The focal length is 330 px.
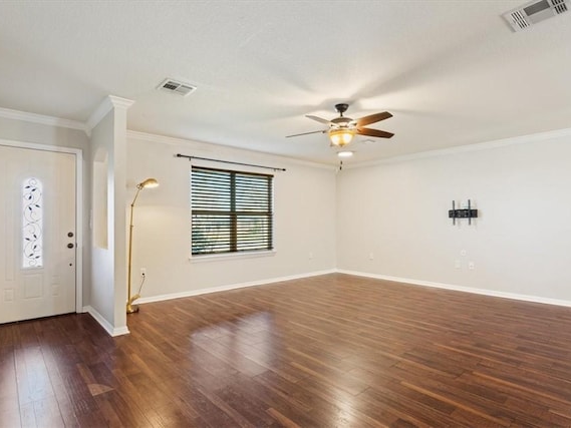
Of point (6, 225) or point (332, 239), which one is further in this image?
point (332, 239)

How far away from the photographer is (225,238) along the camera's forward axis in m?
6.01

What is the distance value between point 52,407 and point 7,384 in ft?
2.08

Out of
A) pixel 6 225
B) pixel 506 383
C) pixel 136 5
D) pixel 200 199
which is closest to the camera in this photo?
pixel 136 5

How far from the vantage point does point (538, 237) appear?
17.1 feet

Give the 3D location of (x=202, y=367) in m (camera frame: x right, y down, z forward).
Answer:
(-0.72, 1.32, 2.79)

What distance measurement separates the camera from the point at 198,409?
85.2 inches

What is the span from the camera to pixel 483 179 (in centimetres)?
576

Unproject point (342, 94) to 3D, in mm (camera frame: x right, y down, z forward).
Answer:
(603, -1266, 3490)

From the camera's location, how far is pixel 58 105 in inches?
146

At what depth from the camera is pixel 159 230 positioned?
16.7ft

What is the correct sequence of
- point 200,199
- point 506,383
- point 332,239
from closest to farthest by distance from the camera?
point 506,383, point 200,199, point 332,239

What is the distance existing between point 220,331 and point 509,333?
3.22 m

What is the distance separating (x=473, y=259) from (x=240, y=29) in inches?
216

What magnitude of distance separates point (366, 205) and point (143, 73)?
561 centimetres

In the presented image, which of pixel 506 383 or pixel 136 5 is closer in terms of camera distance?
pixel 136 5

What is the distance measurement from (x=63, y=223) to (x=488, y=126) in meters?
6.01

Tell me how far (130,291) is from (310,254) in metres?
3.92

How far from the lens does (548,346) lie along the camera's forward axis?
3.33 meters

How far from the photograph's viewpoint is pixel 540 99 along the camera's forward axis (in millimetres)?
3740

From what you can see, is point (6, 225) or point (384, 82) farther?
point (6, 225)

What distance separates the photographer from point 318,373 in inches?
106

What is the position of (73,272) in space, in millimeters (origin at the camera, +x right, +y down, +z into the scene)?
(-2857, 784, 4343)
